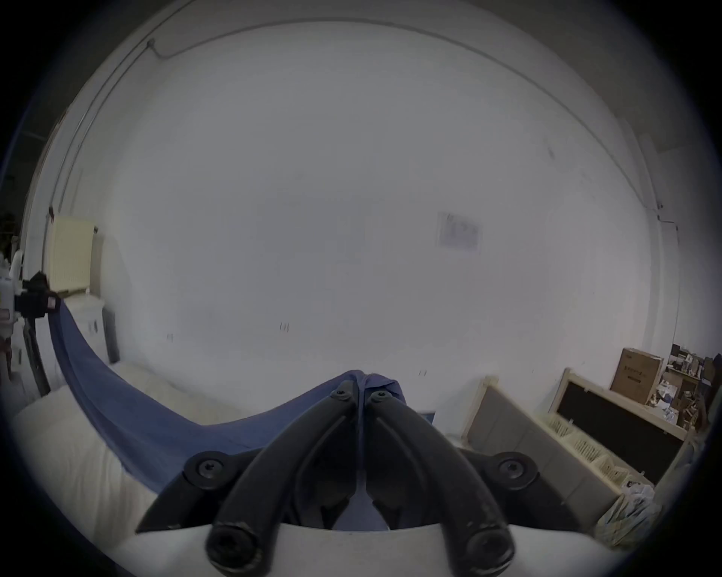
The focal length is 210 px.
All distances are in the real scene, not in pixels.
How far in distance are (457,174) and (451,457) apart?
1033mm

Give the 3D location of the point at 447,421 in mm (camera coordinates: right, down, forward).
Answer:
(445, 682, 901)

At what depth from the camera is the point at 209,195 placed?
737mm

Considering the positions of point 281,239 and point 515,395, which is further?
point 515,395

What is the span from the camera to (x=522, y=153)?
827 millimetres

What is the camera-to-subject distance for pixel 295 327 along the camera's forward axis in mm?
811

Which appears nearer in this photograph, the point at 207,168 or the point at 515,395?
the point at 207,168

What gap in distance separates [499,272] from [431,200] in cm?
46.4

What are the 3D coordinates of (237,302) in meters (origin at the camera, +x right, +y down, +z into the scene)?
(-0.504, 0.057, 0.785)

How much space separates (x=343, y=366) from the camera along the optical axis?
83.8 cm

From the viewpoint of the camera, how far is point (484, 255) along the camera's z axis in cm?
84.7

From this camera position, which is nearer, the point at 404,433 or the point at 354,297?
the point at 404,433

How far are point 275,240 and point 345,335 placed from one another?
46.2cm

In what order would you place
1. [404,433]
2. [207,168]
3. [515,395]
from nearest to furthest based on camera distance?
[404,433] < [207,168] < [515,395]

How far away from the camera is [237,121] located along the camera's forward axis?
71.1cm

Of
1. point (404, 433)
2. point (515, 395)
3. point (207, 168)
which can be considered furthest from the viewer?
point (515, 395)

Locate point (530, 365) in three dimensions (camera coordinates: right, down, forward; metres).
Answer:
(0.978, 0.441, 0.924)

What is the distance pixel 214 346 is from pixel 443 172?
1.277 metres

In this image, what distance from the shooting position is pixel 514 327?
0.890 metres

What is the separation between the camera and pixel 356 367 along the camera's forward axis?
842 mm

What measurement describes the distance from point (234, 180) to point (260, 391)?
3.065 feet

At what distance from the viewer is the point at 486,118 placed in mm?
800

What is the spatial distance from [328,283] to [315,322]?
0.525 ft
